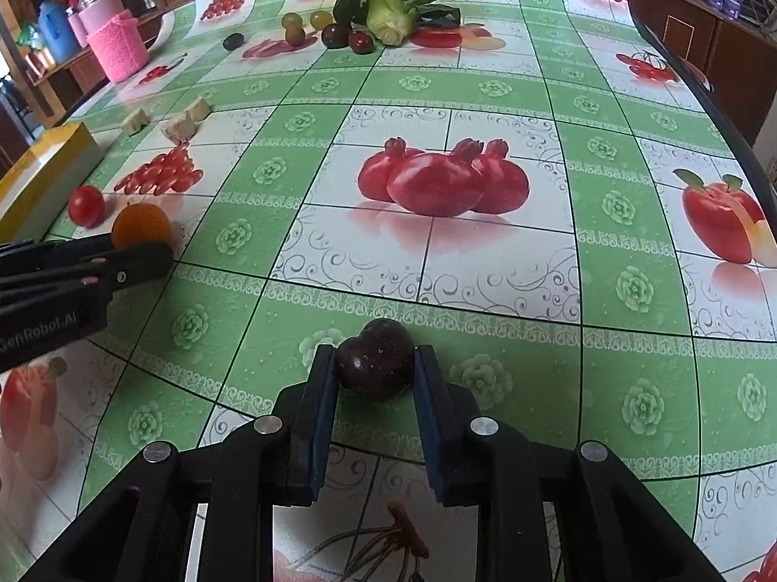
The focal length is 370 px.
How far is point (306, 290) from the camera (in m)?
0.154
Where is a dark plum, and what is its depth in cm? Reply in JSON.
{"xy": [374, 359], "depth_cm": 11.1}
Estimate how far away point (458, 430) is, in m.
0.077
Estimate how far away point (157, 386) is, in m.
0.136
